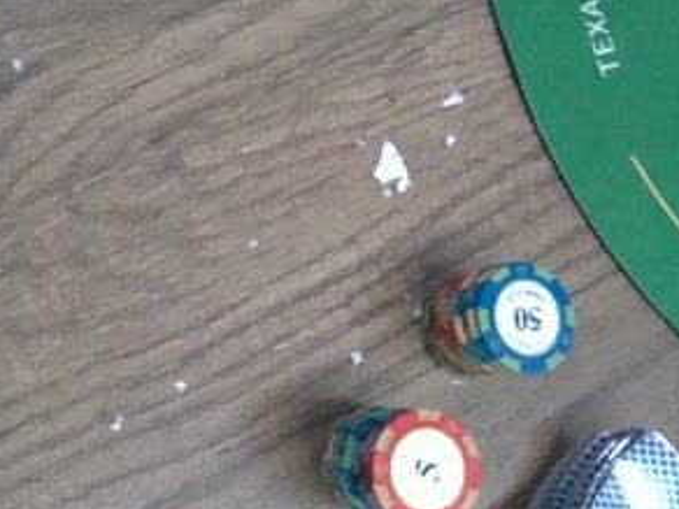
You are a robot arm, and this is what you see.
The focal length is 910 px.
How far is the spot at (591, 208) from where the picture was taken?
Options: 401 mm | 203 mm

401 mm

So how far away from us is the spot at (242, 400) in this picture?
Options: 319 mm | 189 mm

319 mm

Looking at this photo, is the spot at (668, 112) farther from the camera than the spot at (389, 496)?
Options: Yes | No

Yes

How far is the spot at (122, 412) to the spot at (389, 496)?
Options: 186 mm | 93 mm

93 mm

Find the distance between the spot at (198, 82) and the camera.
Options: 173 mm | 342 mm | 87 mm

342 mm

